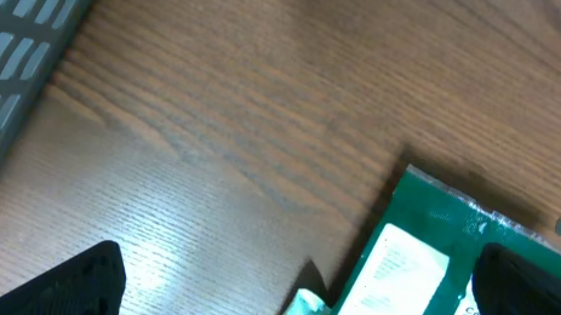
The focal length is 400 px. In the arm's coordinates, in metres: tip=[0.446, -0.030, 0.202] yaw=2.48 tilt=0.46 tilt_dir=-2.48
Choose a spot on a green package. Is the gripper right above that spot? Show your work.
Green package: at (407, 302)
Spot straight below the gripper: (261, 165)
Error right in the picture ~ 0.102 m
Error up in the picture ~ -0.092 m
Picture right, in the arm's axes = (cos(yaw), sin(yaw)) = (cos(2.48), sin(2.48)) = (-0.789, 0.614)
Picture up, in the arm's axes = (-sin(yaw), cos(yaw)) = (-0.614, -0.789)
Move = error right * picture right + error up * picture up = 0.102 * (-0.789, 0.614) + (-0.092) * (-0.614, -0.789) = (-0.024, 0.135) m
Goal = tip + move = (0.446, -0.030) + (-0.024, 0.135) = (0.422, 0.105) m
Length of the move = sqrt((-0.024)**2 + 0.135**2) = 0.137 m
Lined up (within 0.02 m)? 0.137 >= 0.02, so no
